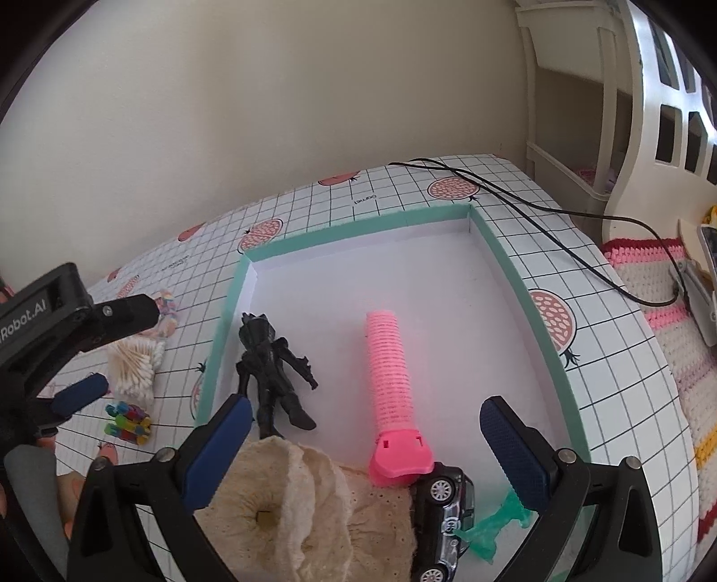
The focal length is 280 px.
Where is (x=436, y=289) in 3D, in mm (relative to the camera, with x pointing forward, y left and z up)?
(214, -58, 21)

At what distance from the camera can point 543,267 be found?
0.207 m

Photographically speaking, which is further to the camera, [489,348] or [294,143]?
[294,143]

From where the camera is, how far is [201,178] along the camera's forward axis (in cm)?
42.0

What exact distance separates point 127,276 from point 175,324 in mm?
331

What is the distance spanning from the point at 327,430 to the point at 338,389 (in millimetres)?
29

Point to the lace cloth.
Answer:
[304,511]

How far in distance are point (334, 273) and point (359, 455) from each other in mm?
159

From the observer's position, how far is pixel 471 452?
0.137 m

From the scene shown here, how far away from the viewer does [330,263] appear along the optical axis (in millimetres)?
259

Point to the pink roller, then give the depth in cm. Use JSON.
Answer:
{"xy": [390, 381], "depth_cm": 14.7}

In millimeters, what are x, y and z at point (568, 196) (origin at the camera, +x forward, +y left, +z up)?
(307, -316, 184)

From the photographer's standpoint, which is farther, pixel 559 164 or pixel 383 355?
pixel 559 164

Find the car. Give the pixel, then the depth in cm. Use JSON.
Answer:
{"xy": [442, 515], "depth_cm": 9.5}

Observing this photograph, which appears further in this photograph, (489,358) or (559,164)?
(559,164)

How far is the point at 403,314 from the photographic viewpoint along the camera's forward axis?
8.14 inches

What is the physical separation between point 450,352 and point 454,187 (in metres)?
0.240

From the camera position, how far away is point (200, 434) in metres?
0.071

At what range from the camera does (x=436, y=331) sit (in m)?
0.192

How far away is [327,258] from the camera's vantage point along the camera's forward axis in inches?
10.39
